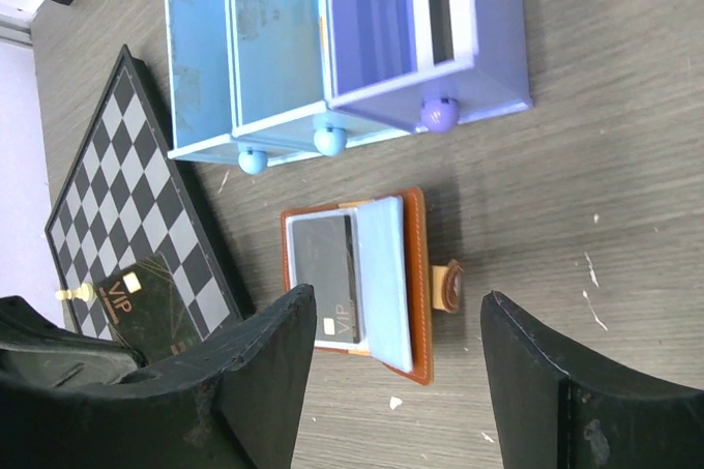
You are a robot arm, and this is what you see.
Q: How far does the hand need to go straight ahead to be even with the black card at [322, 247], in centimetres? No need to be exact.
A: 11 centimetres along the approach axis.
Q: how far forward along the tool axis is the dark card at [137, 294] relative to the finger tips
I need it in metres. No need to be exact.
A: The dark card at [137, 294] is 0.07 metres ahead.
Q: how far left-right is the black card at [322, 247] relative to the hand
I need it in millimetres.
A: Looks like 54 millimetres to the left.
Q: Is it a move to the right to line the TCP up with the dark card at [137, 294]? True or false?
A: false
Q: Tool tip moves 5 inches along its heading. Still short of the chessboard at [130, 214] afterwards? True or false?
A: true
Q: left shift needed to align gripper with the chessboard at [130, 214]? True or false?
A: true
